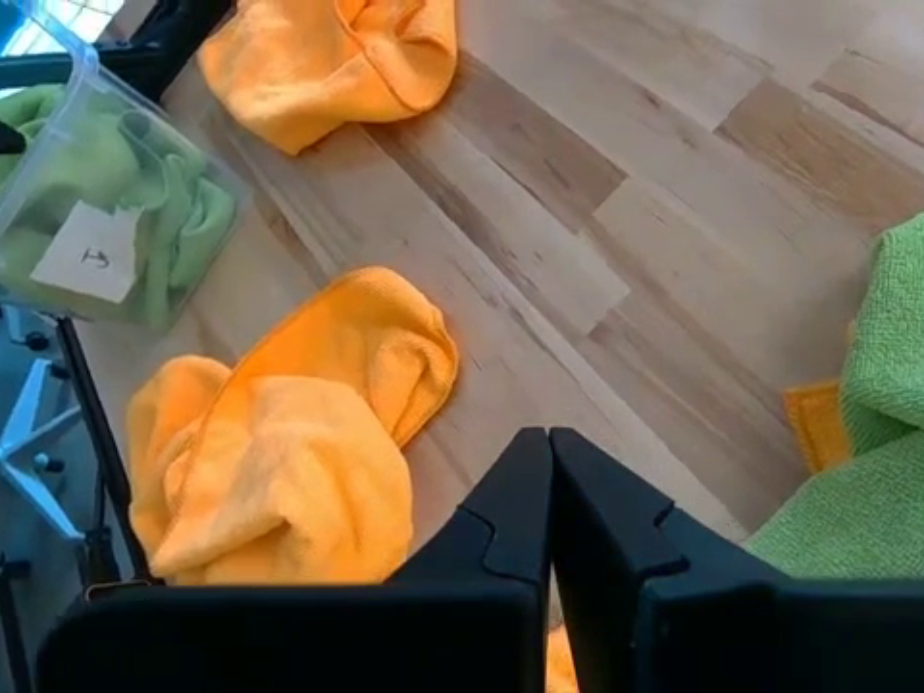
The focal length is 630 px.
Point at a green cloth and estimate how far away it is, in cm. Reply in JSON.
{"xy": [118, 164], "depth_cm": 41.8}
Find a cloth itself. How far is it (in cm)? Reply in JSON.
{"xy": [314, 66], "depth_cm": 47.6}
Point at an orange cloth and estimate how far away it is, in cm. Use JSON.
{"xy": [266, 464], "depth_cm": 33.5}
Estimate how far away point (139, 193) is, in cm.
43.7
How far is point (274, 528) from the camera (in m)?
0.316
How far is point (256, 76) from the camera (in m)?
0.493
